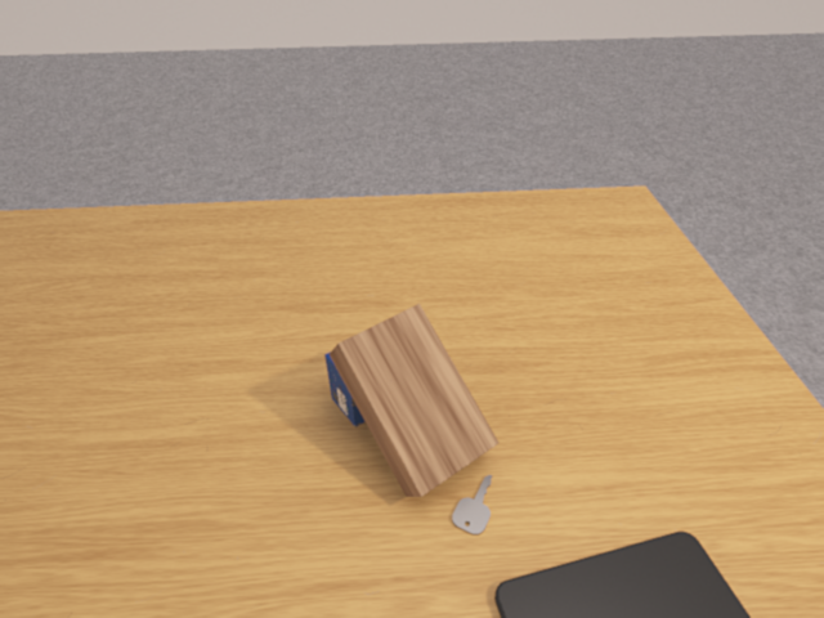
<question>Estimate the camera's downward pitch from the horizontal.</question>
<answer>41°</answer>
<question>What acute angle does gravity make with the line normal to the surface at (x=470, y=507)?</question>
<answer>0°</answer>
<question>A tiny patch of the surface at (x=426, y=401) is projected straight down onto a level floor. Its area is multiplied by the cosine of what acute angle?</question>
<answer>36°</answer>
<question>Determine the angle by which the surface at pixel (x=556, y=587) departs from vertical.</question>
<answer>90°</answer>
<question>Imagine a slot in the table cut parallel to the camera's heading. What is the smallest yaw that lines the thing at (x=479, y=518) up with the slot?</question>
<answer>29°</answer>
